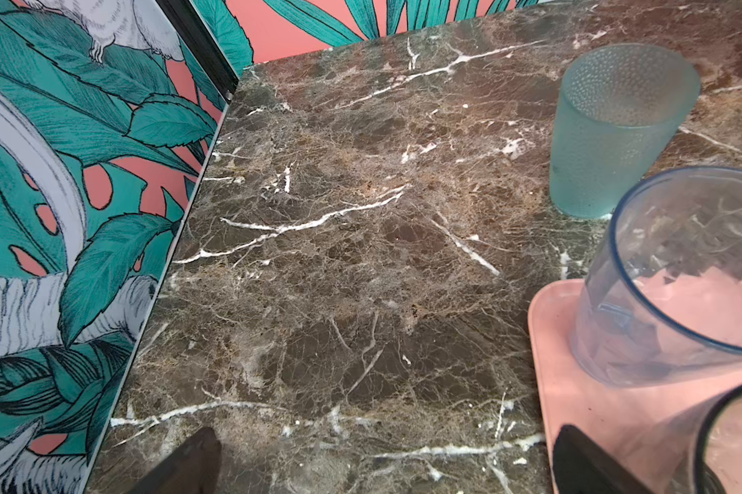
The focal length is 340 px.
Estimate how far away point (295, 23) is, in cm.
52.6
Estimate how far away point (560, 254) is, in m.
0.303
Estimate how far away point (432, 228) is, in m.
0.346
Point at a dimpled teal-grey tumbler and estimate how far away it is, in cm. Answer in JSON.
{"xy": [631, 87], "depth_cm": 22.5}
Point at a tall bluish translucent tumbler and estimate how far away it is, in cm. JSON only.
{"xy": [729, 277], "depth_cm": 17.8}
